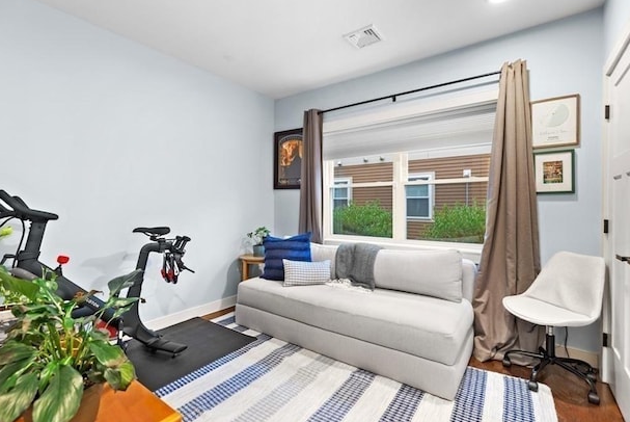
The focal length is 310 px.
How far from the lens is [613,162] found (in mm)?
2089

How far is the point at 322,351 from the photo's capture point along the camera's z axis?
98.8 inches

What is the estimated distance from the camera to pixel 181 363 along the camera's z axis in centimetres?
240

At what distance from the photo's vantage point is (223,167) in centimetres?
369

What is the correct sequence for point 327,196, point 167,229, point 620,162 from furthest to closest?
point 327,196 → point 167,229 → point 620,162

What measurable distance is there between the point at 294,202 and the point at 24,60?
2.84m

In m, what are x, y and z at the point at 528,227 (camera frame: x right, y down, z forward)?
(1.74, 0.13, 2.51)

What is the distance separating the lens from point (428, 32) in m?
2.70

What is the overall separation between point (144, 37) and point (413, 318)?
3.31 metres

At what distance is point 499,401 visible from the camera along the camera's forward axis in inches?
75.9

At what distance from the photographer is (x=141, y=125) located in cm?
294

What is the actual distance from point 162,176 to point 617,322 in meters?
3.83

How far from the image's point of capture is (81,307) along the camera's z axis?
2.17 m

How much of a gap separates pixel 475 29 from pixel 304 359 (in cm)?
310

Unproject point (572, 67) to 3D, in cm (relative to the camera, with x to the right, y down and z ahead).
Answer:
(204, -114, 246)

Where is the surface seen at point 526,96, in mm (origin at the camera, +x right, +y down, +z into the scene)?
(1756, -951, 2565)

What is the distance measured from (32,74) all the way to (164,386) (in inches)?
97.3

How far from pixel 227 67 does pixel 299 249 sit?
2.15 metres

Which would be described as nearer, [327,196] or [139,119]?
[139,119]

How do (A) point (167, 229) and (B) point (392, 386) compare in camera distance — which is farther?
(A) point (167, 229)

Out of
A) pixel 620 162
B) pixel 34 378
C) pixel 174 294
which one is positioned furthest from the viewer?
pixel 174 294

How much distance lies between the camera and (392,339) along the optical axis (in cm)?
216

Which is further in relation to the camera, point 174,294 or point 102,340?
point 174,294
